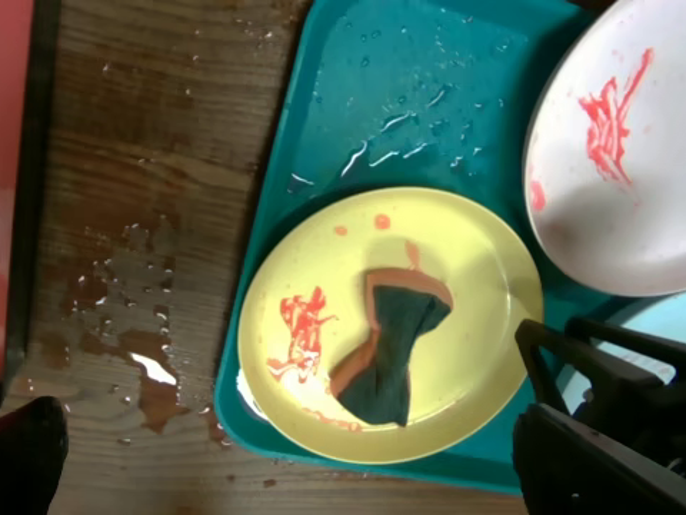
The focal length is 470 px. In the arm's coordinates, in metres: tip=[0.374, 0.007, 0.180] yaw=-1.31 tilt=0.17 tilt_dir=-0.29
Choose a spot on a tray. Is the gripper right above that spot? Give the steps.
Tray: at (422, 72)
Going straight down, the gripper lands at: (262, 224)
Gap right in the image ~ 0.087 m
Gap up in the image ~ 0.081 m
Image right, in the arm's axes = (cos(yaw), sin(yaw)) = (cos(-1.31), sin(-1.31)) = (0.258, -0.966)
Image up, in the arm's axes = (-sin(yaw), cos(yaw)) = (0.966, 0.258)
Move = gap right * image right + gap up * image up = 0.087 * (0.258, -0.966) + 0.081 * (0.966, 0.258) = (0.101, -0.063) m
Target = tip + move = (0.374, 0.007) + (0.101, -0.063) = (0.475, -0.056) m
Length of the move = sqrt(0.101**2 + (-0.063)**2) = 0.119 m
Lined up (within 0.02 m)? 0.119 >= 0.02, so no
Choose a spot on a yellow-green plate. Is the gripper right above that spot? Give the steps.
Yellow-green plate: at (406, 228)
Going straight down, the gripper lands at: (262, 224)
Gap right in the image ~ 0.086 m
Gap up in the image ~ -0.005 m
Image right, in the arm's axes = (cos(yaw), sin(yaw)) = (cos(-1.31), sin(-1.31)) = (0.258, -0.966)
Image up, in the arm's axes = (-sin(yaw), cos(yaw)) = (0.966, 0.258)
Move = gap right * image right + gap up * image up = 0.086 * (0.258, -0.966) + (-0.005) * (0.966, 0.258) = (0.017, -0.084) m
Target = tip + move = (0.374, 0.007) + (0.017, -0.084) = (0.391, -0.077) m
Length of the move = sqrt(0.017**2 + (-0.084)**2) = 0.086 m
Lined up (within 0.02 m)? 0.086 >= 0.02, so no
